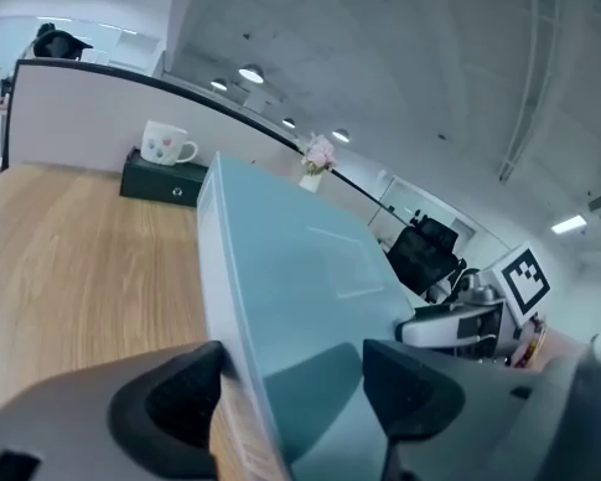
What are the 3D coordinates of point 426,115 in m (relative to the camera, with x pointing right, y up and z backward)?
(2.709, 2.703, -3.211)

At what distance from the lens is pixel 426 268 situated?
122.4cm

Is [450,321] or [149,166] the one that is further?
[149,166]

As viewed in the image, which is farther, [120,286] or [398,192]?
[398,192]

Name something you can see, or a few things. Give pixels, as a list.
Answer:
- folder (294, 259)

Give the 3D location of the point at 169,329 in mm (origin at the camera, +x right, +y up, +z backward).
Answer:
(-135, -90, -155)

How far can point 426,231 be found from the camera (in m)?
1.306

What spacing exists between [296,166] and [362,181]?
5.383 m

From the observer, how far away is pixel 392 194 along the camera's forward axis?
5696mm

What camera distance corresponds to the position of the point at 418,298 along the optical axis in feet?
1.819

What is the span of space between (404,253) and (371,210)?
469mm

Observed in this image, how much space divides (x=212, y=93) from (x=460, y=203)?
7390 mm

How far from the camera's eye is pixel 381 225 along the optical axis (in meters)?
1.528

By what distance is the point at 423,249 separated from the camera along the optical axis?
1288mm

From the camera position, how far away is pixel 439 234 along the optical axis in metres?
1.227

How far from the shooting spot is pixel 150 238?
248 mm

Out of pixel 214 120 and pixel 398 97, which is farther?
pixel 398 97

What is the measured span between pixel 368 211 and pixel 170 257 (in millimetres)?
1231
